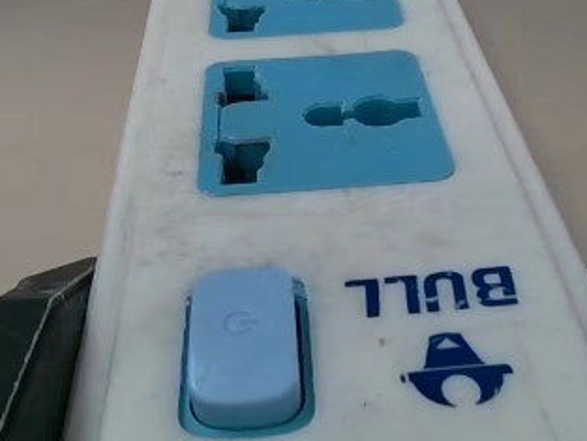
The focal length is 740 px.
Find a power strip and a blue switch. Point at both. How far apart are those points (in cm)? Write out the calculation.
Power strip: at (359, 389), depth ≈ 6.9 cm
Blue switch: at (240, 385), depth ≈ 6.7 cm
Offset in the image plane ≈ 1.1 cm
Depth offset = 6.9 − 6.7 = 0.2 cm
Distance = √(offset in the image plane² + depth offset²) = √(1.1² + 0.2²) = 1.1 cm
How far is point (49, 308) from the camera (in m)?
0.075
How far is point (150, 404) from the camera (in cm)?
6.9
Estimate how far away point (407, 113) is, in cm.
10.8
